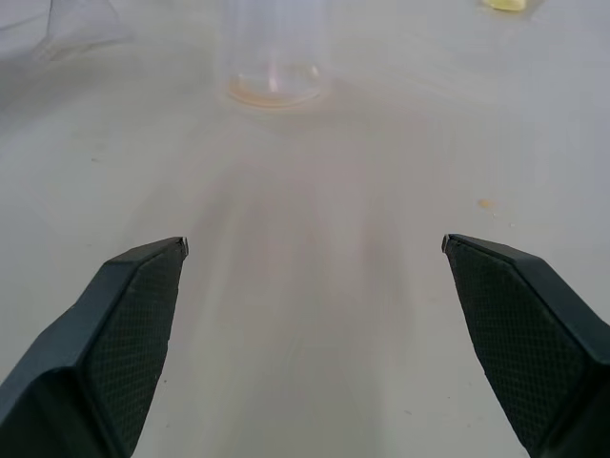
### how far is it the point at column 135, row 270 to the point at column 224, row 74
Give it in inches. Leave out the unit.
11

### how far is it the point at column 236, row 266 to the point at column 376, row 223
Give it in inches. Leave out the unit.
3

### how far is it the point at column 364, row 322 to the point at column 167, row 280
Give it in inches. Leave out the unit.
4

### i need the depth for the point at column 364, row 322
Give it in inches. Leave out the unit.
6

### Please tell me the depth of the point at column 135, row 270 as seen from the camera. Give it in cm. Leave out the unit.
7

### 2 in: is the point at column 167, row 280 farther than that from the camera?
Yes.

